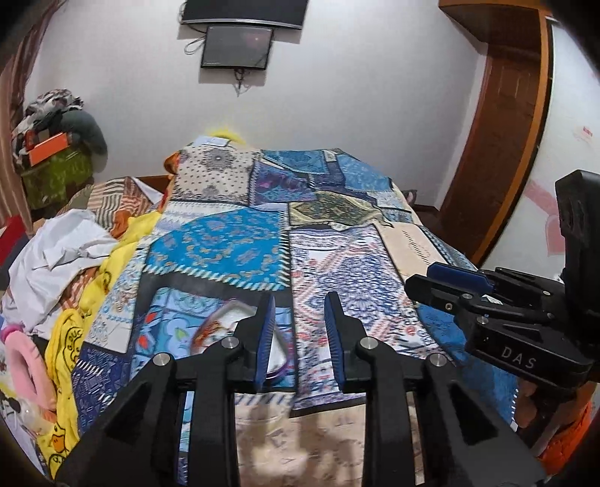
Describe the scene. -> A bed with a patchwork-patterned cover fills the middle of a room, with black gripper jaws in the foreground. Fabrics, including white and yellow cloth, are piled along the left side. Behind the bed is a pale wall with dark screens mounted on it, and a brown wooden door stands to the right.
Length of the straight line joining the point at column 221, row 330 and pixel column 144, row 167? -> They're about 154.7 centimeters apart.
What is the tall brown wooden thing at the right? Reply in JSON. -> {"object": "door"}
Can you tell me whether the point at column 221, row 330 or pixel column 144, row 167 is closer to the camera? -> It's the point at column 221, row 330.
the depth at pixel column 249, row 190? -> It's 62.3 centimeters away.
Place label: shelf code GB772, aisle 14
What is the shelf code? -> The shelf code is GB772.
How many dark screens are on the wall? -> Two screens
